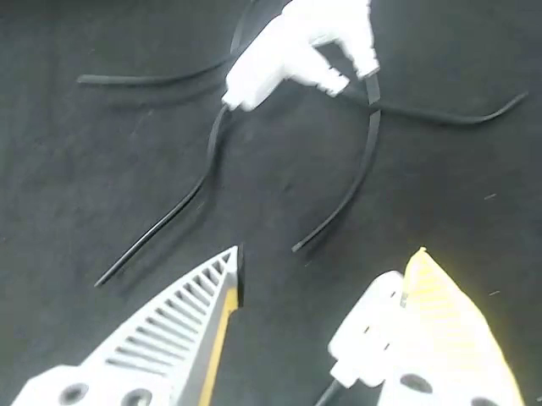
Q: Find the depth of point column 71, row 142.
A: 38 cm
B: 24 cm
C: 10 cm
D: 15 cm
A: B
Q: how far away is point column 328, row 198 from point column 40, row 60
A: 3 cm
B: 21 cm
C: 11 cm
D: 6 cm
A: B
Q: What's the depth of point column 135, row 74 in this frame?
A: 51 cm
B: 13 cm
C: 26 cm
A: C
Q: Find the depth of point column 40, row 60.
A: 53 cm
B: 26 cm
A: B
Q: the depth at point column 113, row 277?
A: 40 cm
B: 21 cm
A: B
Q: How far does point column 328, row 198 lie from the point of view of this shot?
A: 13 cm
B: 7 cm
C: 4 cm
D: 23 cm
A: D
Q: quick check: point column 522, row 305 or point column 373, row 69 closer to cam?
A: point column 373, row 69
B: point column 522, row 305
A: B
